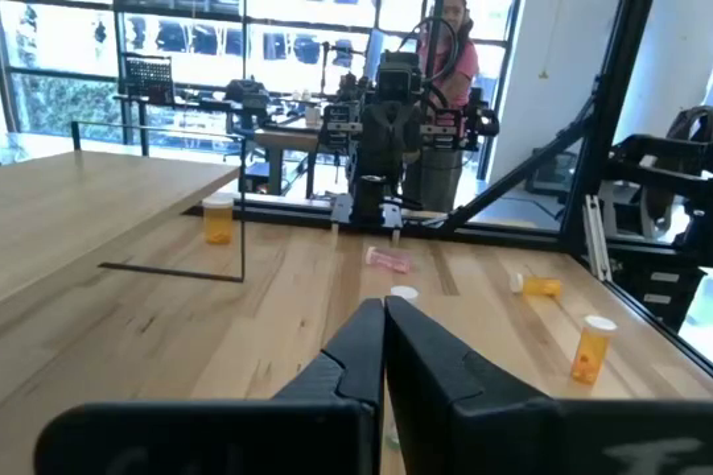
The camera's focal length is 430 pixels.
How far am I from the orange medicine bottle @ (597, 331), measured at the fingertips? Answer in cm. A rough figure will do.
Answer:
36
